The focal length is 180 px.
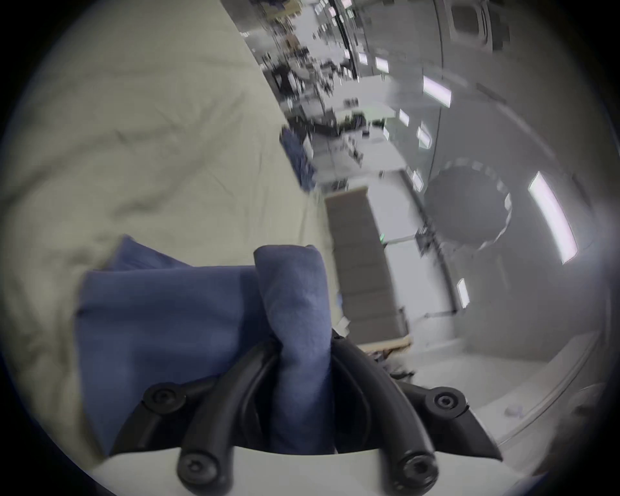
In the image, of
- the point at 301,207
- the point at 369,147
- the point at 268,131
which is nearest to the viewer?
the point at 268,131

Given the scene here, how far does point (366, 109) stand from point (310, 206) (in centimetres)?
406.5

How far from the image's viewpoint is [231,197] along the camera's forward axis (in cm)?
29.5

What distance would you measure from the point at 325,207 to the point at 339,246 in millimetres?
370

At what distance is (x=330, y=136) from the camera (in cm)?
241.1

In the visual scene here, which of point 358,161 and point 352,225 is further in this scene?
point 358,161

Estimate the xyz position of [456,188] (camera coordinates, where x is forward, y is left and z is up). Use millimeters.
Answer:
(1226, -1296, 537)

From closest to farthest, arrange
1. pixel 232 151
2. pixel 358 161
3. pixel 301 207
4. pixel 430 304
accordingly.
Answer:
pixel 232 151, pixel 301 207, pixel 358 161, pixel 430 304

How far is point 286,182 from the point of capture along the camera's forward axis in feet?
2.134

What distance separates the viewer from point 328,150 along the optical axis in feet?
11.187

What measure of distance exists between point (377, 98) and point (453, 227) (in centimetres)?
583.8

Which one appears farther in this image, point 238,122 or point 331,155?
point 331,155

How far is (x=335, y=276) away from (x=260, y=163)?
87.7 centimetres

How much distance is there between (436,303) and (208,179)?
657.5 centimetres

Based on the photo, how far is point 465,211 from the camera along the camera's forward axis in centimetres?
117.9

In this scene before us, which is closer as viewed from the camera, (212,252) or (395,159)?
(212,252)

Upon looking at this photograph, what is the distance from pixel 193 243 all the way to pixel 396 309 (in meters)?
1.073

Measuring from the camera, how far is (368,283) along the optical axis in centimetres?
107.3

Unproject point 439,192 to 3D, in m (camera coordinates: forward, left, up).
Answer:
(1.348, -1.167, 0.515)

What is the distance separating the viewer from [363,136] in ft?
7.378

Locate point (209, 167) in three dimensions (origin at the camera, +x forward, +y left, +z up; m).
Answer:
(0.242, 0.159, 0.128)

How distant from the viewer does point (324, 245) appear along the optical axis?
1.137 meters

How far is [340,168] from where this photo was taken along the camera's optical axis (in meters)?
3.042
